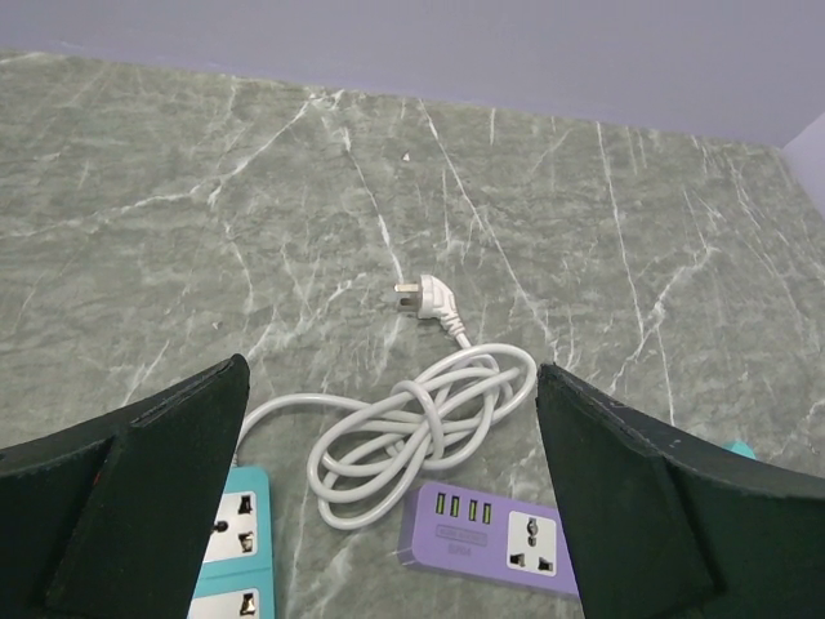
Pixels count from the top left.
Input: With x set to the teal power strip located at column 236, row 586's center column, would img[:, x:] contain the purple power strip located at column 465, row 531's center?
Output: Yes
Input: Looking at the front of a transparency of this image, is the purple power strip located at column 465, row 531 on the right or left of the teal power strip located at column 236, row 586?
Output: Right
